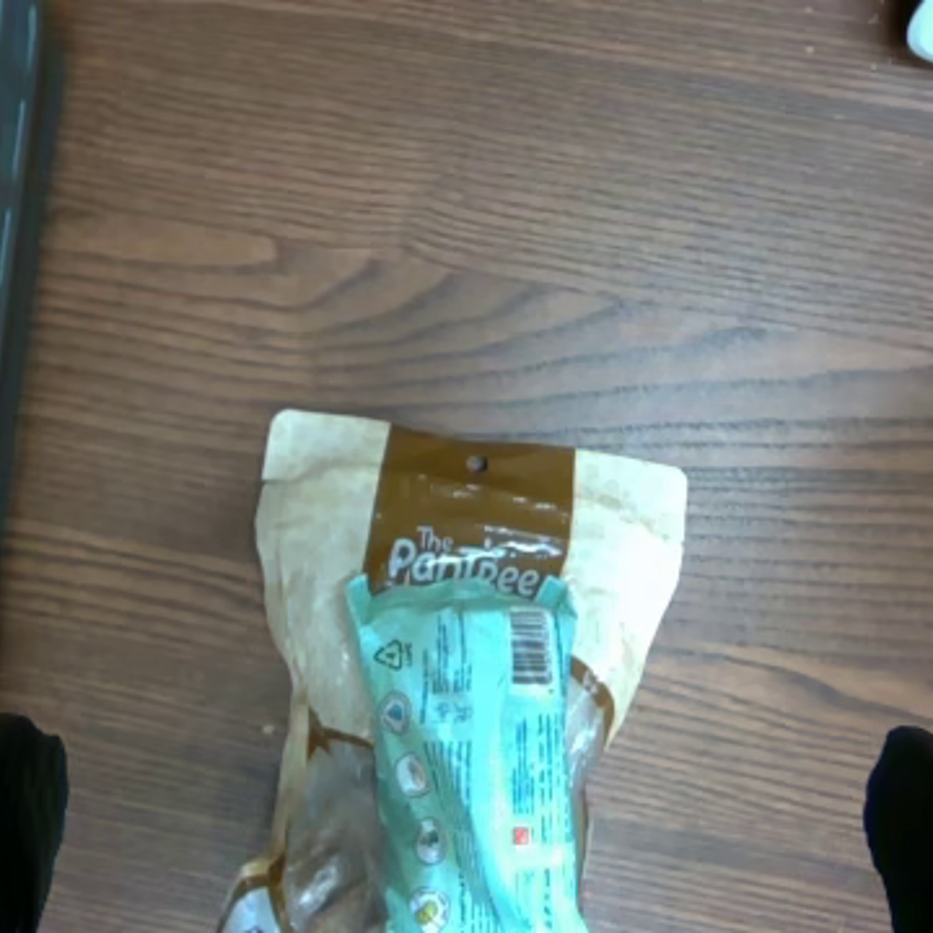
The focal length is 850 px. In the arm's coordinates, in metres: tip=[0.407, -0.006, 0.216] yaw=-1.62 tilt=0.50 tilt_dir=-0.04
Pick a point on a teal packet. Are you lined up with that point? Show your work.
Teal packet: at (462, 644)
Spot straight below the gripper: (456, 593)
Error right in the image ~ 0.002 m
Error up in the image ~ -0.015 m
Image right, in the arm's axes = (cos(yaw), sin(yaw)) = (cos(-1.62), sin(-1.62)) = (-0.049, -0.999)
Image up, in the arm's axes = (-sin(yaw), cos(yaw)) = (0.999, -0.049)
Move = error right * image right + error up * image up = 0.002 * (-0.049, -0.999) + (-0.015) * (0.999, -0.049) = (-0.015, -0.001) m
New position = tip + move = (0.407, -0.006) + (-0.015, -0.001) = (0.392, -0.007) m
Length of the move = sqrt((-0.015)**2 + (-0.001)**2) = 0.015 m
Lined up (within 0.02 m)? 0.015 < 0.02, so yes
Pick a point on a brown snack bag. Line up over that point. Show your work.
Brown snack bag: at (405, 506)
Spot straight below the gripper: (456, 593)
Error right in the image ~ -0.018 m
Error up in the image ~ 0.028 m
Image right, in the arm's axes = (cos(yaw), sin(yaw)) = (cos(-1.62), sin(-1.62)) = (-0.049, -0.999)
Image up, in the arm's axes = (-sin(yaw), cos(yaw)) = (0.999, -0.049)
Move = error right * image right + error up * image up = -0.018 * (-0.049, -0.999) + 0.028 * (0.999, -0.049) = (0.029, 0.017) m
New position = tip + move = (0.407, -0.006) + (0.029, 0.017) = (0.436, 0.011) m
Length of the move = sqrt(0.029**2 + 0.017**2) = 0.034 m
Lined up already (within 0.02 m)? 0.034 >= 0.02, so no
